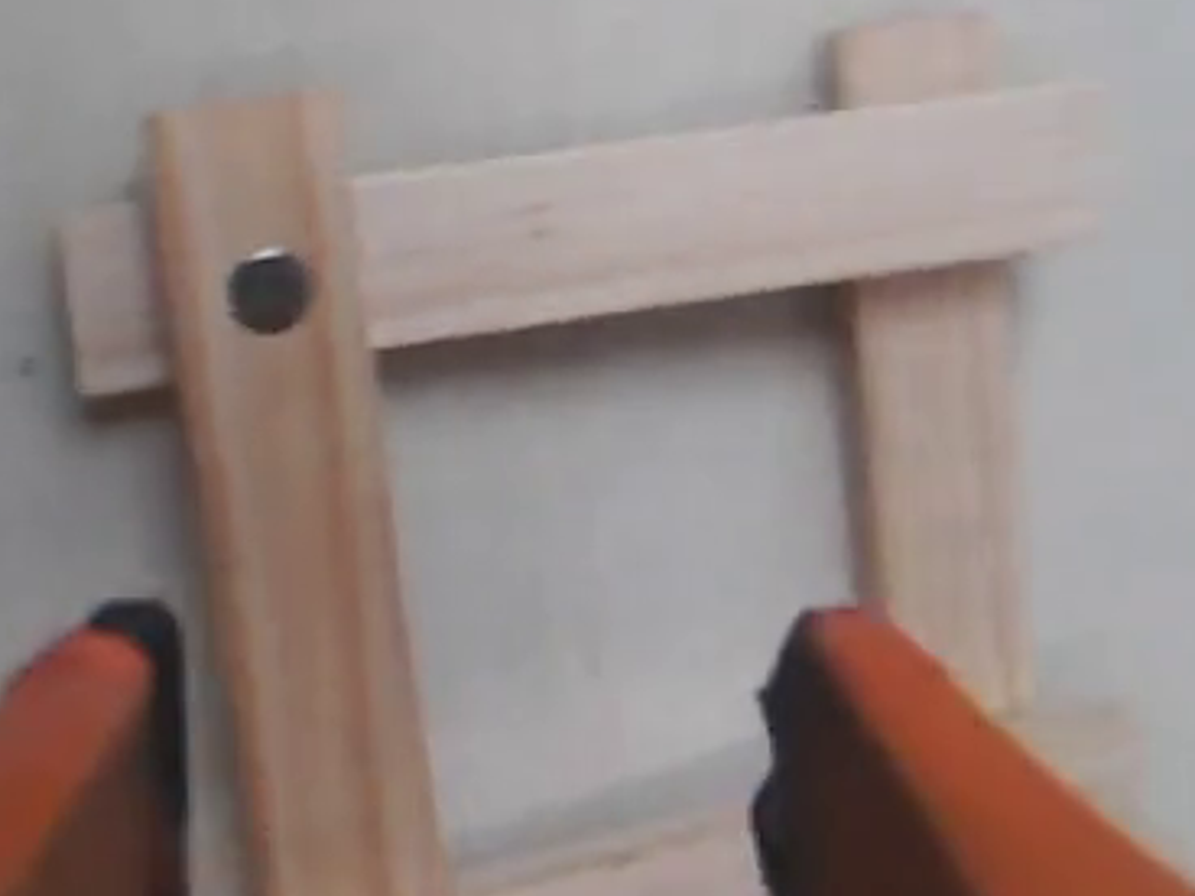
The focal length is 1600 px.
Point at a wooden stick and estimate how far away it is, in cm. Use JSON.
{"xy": [280, 378], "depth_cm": 14.6}
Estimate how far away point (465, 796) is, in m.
0.171
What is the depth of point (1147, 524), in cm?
19.7
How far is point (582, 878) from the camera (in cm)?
16.8
